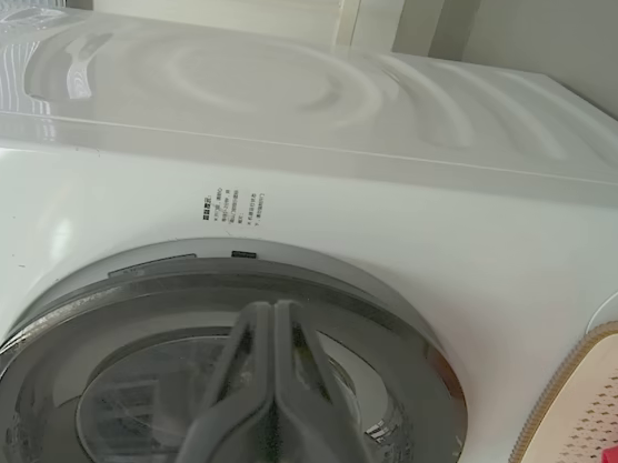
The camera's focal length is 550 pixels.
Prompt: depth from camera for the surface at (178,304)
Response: About 40 cm.

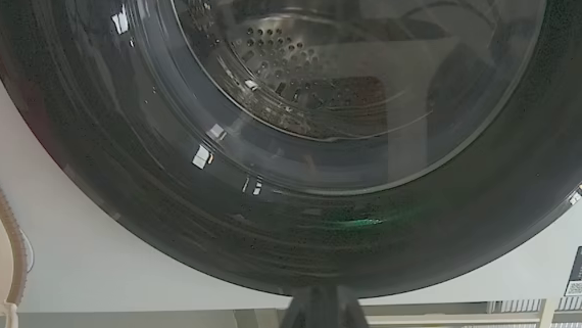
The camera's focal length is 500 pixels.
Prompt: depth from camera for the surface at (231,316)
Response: About 153 cm.

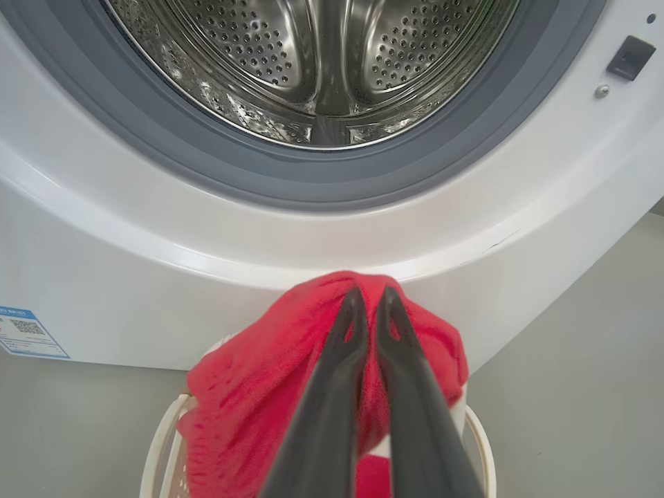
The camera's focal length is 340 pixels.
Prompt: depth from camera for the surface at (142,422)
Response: About 40 cm.

